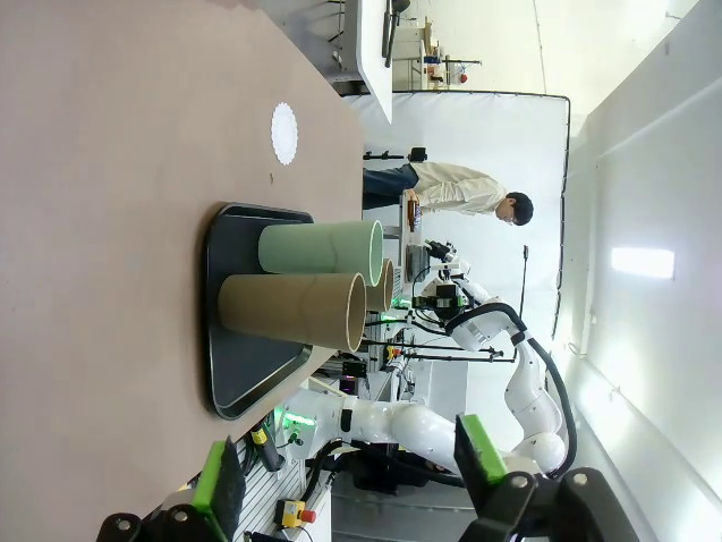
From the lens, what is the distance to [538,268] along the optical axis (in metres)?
3.379

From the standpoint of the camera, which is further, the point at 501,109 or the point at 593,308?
the point at 593,308

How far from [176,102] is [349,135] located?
2.225 feet

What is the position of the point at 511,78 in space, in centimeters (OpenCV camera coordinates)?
(161.4, -205.6, 387.5)

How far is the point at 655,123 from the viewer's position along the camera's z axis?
2728 millimetres

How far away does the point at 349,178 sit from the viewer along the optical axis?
40.23 inches

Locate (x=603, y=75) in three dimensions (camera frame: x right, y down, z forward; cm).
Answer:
(259.2, -209.5, 351.0)

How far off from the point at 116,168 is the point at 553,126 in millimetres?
3621

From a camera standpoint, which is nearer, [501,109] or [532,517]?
[532,517]

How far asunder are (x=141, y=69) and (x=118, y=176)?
94 millimetres

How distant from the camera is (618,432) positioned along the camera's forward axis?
2904 mm

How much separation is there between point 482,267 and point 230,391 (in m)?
3.230

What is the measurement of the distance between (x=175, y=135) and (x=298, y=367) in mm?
486

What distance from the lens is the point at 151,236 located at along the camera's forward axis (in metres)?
0.328

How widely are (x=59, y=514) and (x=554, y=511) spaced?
320 mm

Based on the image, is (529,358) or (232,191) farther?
(529,358)

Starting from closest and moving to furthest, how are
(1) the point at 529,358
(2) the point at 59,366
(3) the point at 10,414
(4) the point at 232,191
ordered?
(3) the point at 10,414 < (2) the point at 59,366 < (4) the point at 232,191 < (1) the point at 529,358

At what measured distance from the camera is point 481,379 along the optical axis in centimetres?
342.9

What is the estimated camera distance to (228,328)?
0.450m

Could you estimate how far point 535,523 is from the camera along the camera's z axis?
85mm

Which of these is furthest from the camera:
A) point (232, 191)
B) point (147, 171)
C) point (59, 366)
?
point (232, 191)

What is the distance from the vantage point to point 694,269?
223.7cm

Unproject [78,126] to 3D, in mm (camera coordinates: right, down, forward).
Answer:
(-199, -103, 230)
